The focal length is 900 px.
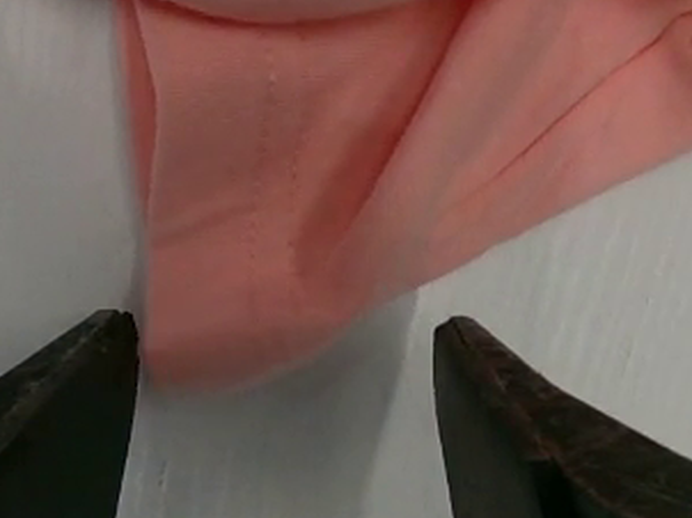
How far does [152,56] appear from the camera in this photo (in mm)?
128

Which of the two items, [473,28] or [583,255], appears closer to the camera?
[473,28]

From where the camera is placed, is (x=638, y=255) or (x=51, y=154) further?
(x=638, y=255)

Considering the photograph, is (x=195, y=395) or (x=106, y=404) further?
(x=195, y=395)

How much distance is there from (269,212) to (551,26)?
0.052 m

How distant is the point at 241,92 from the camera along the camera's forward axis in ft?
0.429

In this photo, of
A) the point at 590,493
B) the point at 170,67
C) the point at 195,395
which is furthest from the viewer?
the point at 195,395

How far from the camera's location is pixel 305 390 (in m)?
0.158

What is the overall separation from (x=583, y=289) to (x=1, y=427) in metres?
0.108

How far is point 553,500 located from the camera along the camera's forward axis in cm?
7.9

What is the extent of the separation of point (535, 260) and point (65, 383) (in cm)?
8.7

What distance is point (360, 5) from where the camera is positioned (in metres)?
0.122

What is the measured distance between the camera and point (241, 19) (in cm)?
12.6

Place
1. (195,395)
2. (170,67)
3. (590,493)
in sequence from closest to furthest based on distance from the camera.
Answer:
1. (590,493)
2. (170,67)
3. (195,395)

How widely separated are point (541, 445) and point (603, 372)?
0.286 ft

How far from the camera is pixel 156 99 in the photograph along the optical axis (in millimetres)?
131

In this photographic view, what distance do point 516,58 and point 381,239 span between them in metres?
0.034

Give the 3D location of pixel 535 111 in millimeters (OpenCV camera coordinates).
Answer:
(30, -24, 144)

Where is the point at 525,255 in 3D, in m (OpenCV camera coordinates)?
(0.032, -0.001, 0.161)

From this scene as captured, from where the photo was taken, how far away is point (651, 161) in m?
0.155

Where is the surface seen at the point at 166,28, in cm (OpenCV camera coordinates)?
(-2.6, -3.3, 12.7)

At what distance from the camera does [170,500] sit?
158 mm

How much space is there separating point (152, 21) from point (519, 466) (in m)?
0.080
